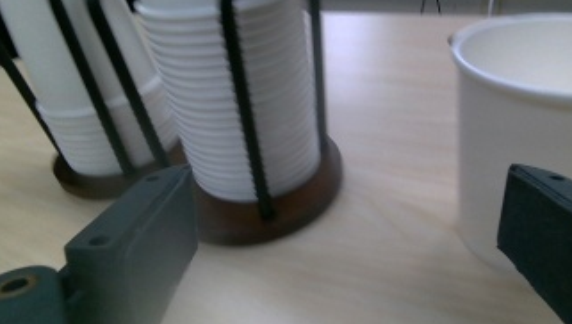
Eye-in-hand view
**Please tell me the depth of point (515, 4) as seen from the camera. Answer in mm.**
1327 mm.

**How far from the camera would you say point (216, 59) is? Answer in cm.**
16.1 cm.

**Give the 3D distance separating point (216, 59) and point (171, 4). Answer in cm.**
2.6 cm.

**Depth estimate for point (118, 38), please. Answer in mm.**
219 mm.

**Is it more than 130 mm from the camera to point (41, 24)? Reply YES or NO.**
YES.

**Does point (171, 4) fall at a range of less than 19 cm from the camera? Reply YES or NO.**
YES.

